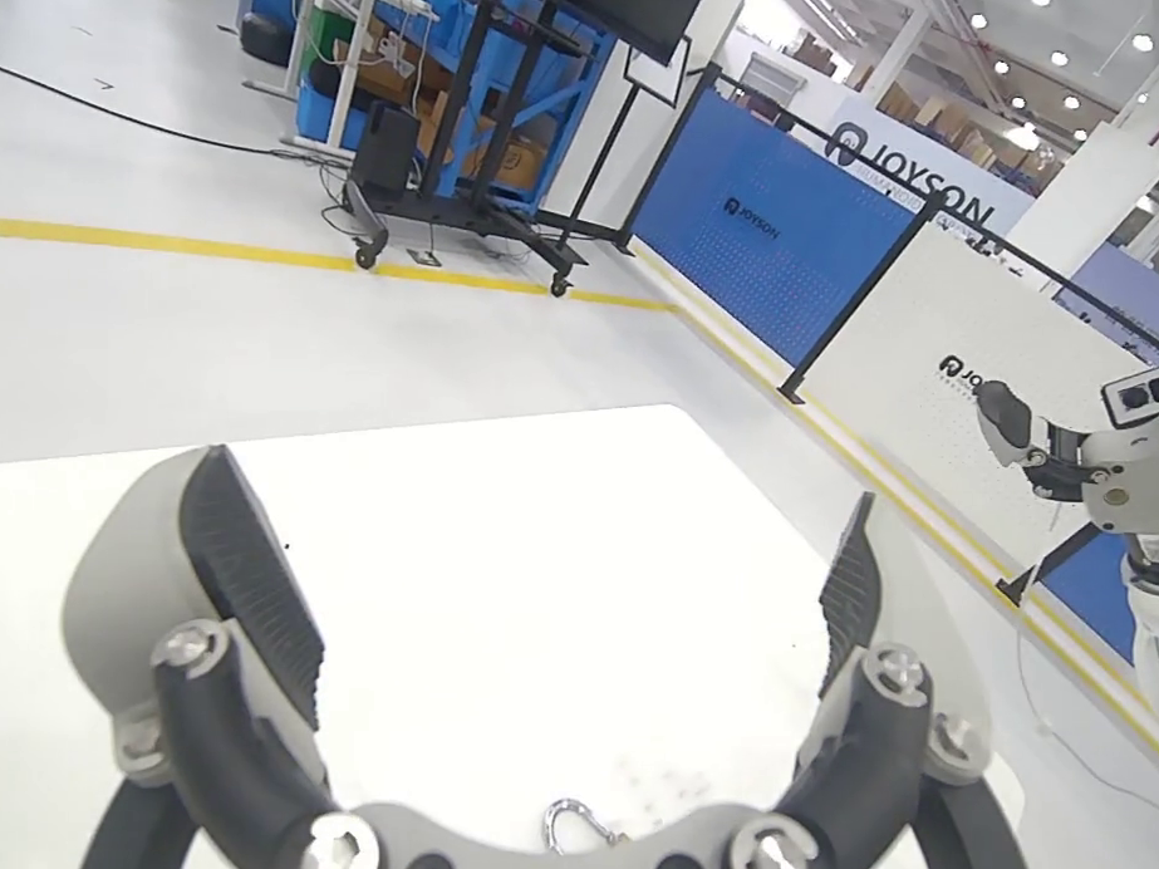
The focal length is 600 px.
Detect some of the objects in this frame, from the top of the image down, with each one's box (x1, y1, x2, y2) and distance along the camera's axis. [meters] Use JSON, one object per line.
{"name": "blue storage bin", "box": [296, 78, 368, 149], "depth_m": 2.704}
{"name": "blue partition panel", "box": [633, 88, 913, 365], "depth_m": 3.066}
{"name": "cardboard box", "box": [417, 93, 549, 191], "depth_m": 2.991}
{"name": "white partition panel", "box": [802, 226, 1143, 565], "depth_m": 2.777}

